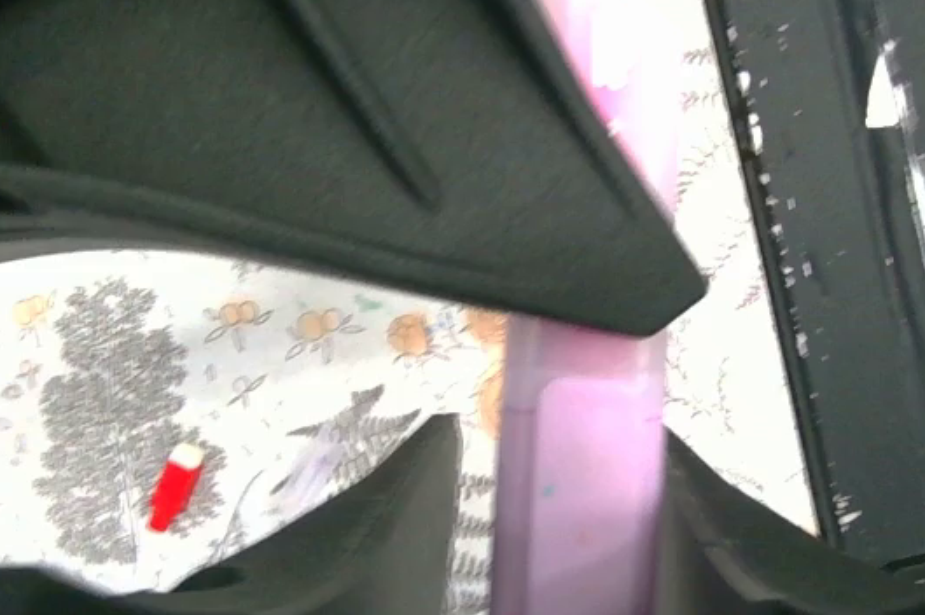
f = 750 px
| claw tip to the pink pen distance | 4.8 cm |
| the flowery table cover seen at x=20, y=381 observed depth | 33.8 cm |
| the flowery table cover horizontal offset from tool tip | 24.4 cm to the left |
